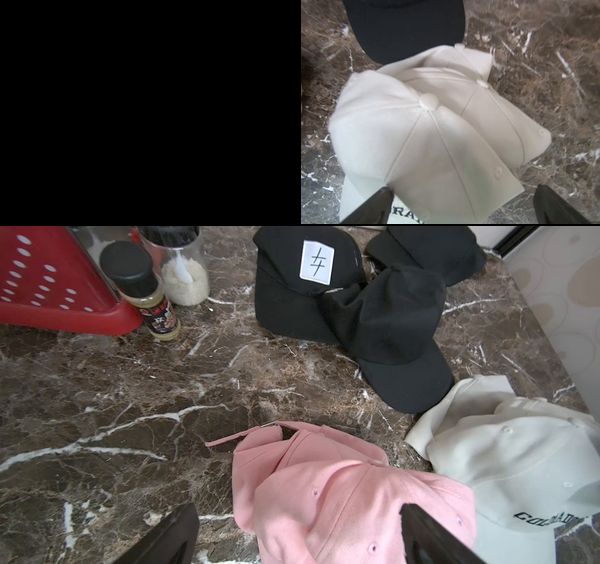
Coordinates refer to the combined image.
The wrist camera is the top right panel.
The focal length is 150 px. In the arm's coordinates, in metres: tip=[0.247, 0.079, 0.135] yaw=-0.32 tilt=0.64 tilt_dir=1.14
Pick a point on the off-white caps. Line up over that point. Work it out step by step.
Off-white caps: pixel (428, 124)
Spot straight below the gripper: (458, 161)
Error right in the picture ≈ -0.026 m
Error up in the picture ≈ 0.042 m
Picture right, in the arm's axes = (cos(yaw), sin(yaw)) = (cos(-0.32), sin(-0.32)) = (0.949, -0.315)
Picture up, in the arm's axes = (-sin(yaw), cos(yaw)) = (0.315, 0.949)
Move = error right × picture right + error up × picture up = -0.026 × (0.949, -0.315) + 0.042 × (0.315, 0.949) = (-0.011, 0.048) m
New position = tip + move = (0.247, 0.079) + (-0.011, 0.048) = (0.236, 0.127) m
Length of the move = √((-0.011)² + 0.048²) = 0.049 m
Lined up before moving (within 0.02 m)? 0.049 ≥ 0.02, so no
